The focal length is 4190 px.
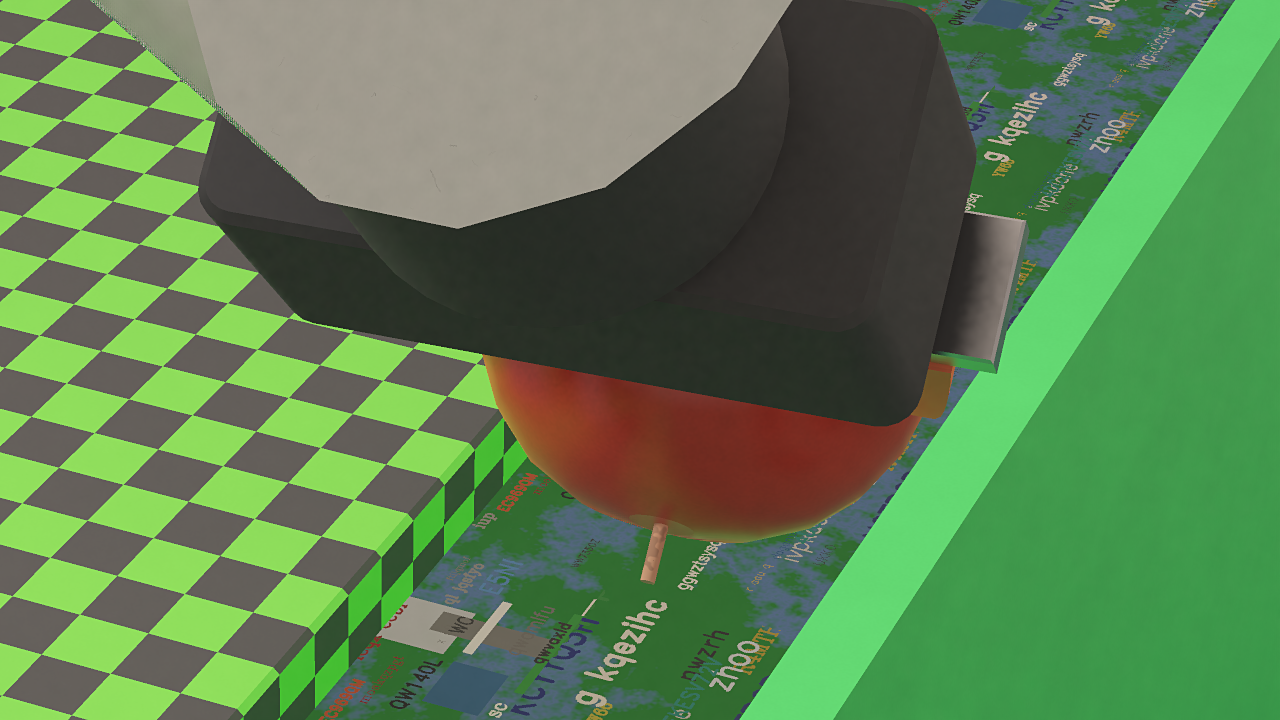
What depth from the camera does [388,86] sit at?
18.02 inches

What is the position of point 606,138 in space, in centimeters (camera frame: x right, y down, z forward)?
(-0.4, -2.5, 47.8)

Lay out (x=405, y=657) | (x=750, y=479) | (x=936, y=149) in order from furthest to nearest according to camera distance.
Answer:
(x=405, y=657)
(x=750, y=479)
(x=936, y=149)

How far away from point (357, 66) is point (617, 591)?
201.6cm

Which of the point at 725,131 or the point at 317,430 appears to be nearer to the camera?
the point at 725,131

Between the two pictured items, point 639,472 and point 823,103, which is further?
point 639,472

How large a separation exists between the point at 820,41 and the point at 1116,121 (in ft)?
7.935

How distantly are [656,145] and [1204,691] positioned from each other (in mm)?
992

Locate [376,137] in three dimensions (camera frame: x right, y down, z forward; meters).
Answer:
(-0.029, -0.024, 0.460)

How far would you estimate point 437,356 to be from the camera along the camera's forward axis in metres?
1.348

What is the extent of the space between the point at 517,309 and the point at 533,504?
1.953m

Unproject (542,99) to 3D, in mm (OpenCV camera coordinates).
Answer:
(-11, -29, 470)

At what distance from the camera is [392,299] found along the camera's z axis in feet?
2.092

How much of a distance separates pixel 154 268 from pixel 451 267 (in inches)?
32.48

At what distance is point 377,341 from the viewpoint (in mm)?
1355

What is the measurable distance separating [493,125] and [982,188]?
8.056 feet

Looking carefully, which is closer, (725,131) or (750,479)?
(725,131)

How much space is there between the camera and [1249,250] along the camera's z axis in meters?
1.342

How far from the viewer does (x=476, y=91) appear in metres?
0.465

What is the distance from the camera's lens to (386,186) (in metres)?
0.464

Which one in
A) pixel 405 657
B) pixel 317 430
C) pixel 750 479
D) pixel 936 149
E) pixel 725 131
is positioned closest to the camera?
pixel 725 131

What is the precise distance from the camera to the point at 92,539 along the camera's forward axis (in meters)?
1.250

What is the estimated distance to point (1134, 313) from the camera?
1.200 meters
